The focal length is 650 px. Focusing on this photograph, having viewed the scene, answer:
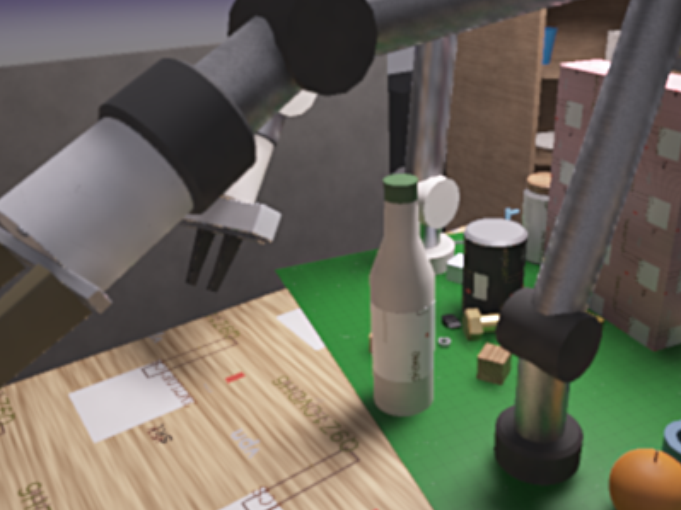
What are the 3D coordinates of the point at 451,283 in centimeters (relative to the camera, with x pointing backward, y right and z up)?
(-87.1, 15.0, -3.9)

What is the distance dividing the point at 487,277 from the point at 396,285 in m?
0.208

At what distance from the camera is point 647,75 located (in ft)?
1.482

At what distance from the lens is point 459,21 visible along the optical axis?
1.225 ft

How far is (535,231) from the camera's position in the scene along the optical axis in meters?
0.885

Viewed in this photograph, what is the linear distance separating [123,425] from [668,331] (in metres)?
0.578

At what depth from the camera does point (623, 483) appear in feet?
1.570

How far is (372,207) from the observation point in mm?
1217

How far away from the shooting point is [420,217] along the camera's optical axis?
0.853 metres

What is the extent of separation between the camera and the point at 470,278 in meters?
0.761

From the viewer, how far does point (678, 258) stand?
0.656m

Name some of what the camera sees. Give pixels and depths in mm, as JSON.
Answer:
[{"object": "can", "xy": [492, 265], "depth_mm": 735}, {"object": "block", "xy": [494, 364], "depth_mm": 658}, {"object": "bottle", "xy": [401, 306], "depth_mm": 579}]

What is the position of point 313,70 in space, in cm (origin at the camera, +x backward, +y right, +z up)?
(-33.0, -1.3, 9.3)

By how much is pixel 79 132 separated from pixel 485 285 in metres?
0.569
